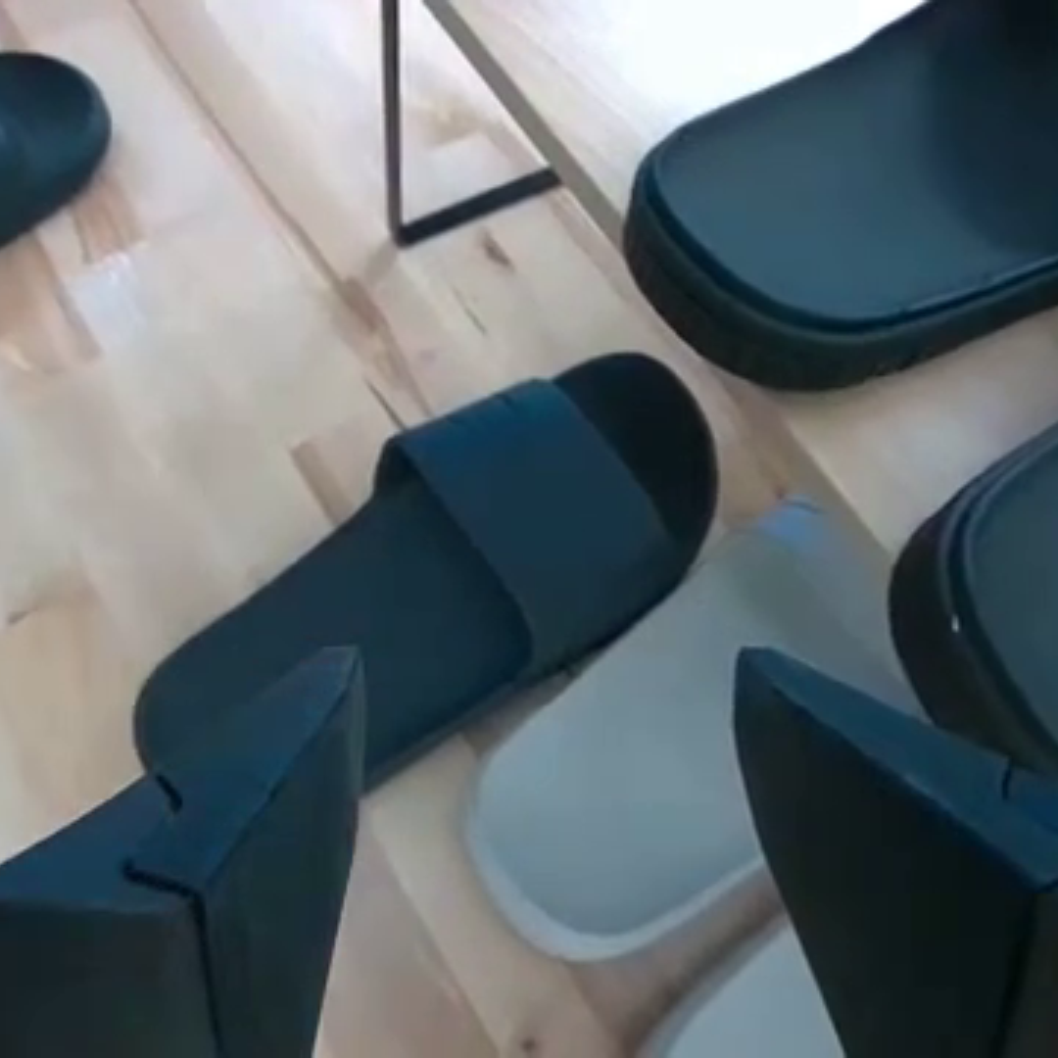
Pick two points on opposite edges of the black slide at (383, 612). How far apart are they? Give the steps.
Physical span ≈ 23.5 cm
Opposite edges: (142, 757), (704, 420)
Span in the image = sqrt((704 - 142)^2 + (757 - 420)^2) = 655 px
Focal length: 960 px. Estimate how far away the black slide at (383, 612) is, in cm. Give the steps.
Depth = focal length * physical span / span in the image = 960 * 23.5 / 655 = 34.4 cm
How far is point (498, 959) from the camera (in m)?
0.32
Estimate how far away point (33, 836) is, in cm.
32.1
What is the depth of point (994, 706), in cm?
17.4
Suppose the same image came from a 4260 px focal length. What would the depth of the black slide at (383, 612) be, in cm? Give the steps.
Depth = focal length * physical span / span in the image = 4260 * 23.5 / 655 = 152.8 cm
